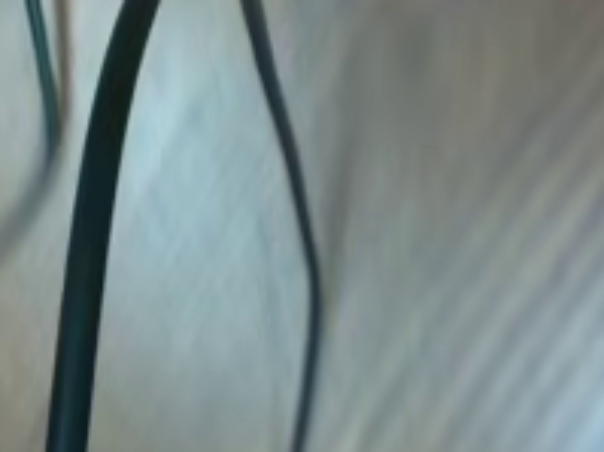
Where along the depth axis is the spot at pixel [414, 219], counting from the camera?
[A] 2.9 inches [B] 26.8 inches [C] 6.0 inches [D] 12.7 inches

D

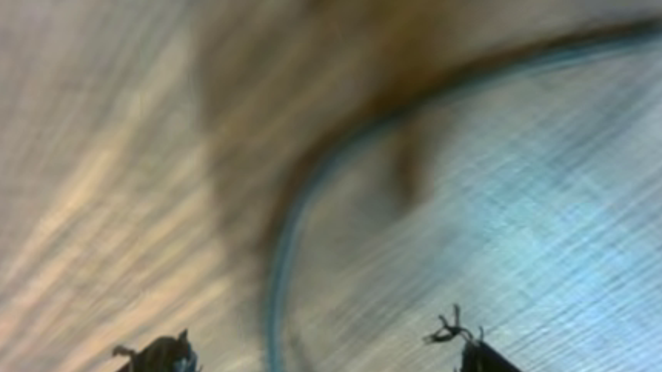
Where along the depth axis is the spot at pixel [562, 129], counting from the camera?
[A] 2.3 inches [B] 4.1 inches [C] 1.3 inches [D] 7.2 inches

B

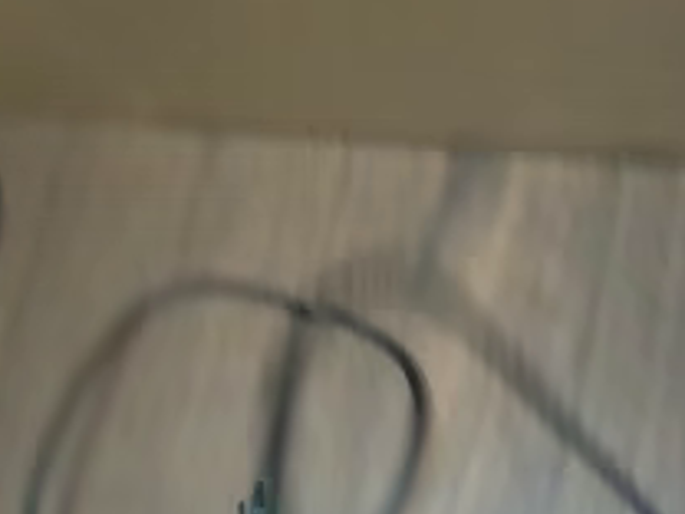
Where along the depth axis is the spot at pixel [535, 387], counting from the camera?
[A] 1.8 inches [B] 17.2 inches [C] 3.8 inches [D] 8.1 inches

B

